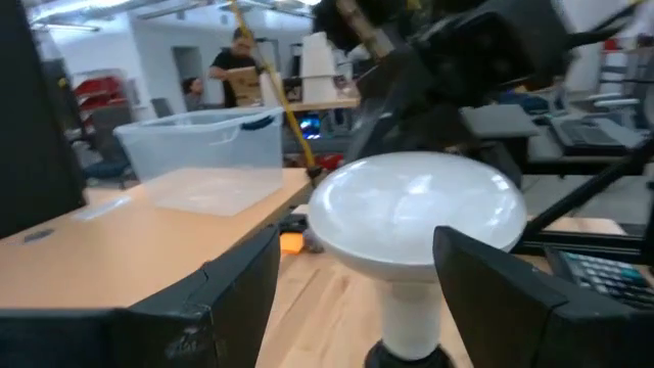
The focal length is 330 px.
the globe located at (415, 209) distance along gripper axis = 3.2 cm
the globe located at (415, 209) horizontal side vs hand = Right
